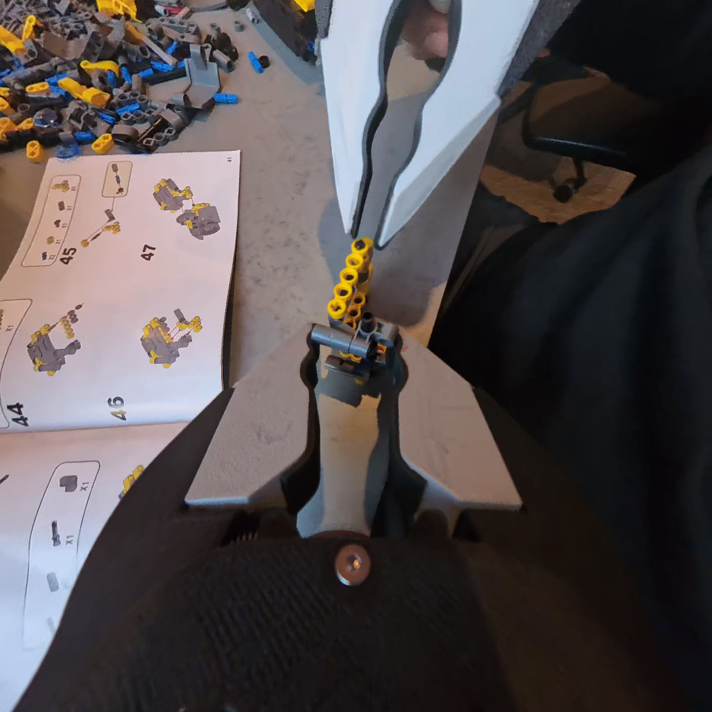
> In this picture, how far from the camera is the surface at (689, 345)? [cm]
~10.5 cm.
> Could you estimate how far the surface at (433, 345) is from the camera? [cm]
~21.5 cm.
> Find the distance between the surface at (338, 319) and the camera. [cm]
~12.8 cm.
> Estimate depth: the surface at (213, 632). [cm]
~4.3 cm.
